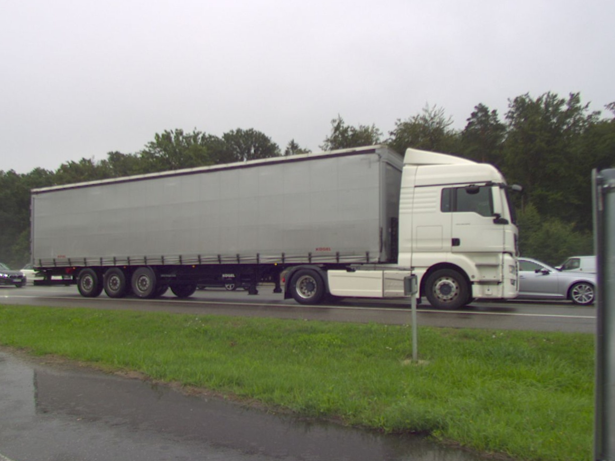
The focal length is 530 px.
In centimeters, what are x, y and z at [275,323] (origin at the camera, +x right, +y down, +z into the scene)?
(-61, 172, 993)

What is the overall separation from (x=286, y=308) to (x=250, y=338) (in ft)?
13.3

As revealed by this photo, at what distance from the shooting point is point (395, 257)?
44.1ft

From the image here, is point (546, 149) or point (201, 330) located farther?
point (546, 149)

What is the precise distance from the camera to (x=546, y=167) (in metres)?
83.1

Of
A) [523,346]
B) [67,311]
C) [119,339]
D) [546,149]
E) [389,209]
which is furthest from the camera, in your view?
[546,149]

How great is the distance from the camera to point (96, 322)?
11077mm

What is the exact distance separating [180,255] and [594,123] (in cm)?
1500

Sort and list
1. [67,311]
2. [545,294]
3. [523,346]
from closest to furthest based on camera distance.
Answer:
[523,346] → [67,311] → [545,294]

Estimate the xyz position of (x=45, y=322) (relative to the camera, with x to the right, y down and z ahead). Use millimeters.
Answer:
(-5978, 2043, 11325)

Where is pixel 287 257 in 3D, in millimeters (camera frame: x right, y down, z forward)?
(-582, 727, 14613)

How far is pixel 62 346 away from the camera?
837cm

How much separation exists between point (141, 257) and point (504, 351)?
40.1 feet

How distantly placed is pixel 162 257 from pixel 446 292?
8.54m

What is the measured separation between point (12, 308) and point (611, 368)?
522 inches

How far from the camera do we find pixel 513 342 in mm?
7900

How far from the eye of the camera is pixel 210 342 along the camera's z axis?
361 inches

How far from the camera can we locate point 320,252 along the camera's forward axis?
14.1 metres

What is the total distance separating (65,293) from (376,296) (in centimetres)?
1138

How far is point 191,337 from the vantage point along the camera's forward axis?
9.49 m

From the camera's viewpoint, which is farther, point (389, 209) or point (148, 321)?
point (389, 209)

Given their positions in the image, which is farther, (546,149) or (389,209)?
(546,149)

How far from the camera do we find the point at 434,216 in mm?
13231
